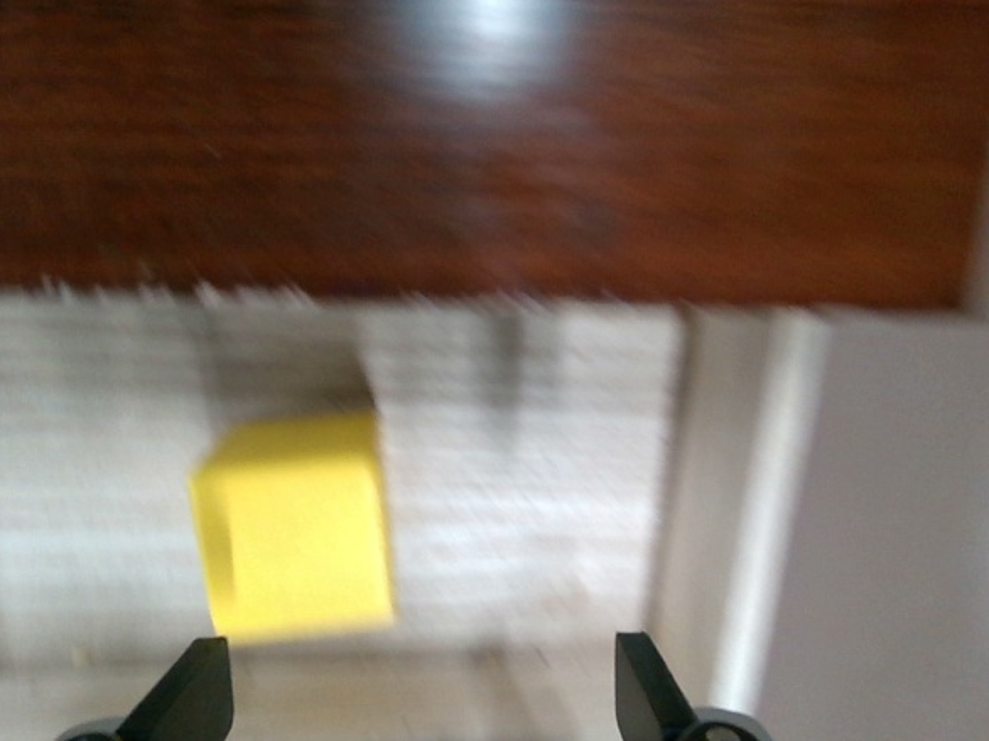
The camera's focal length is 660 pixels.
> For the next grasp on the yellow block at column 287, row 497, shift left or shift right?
It's left for the yellow block at column 287, row 497.
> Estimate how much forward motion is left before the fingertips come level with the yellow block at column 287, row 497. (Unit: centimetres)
Approximately 2.8 centimetres.
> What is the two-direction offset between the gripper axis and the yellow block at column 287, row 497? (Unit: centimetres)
It's 4.0 centimetres to the left and 3.1 centimetres up in the gripper's frame.
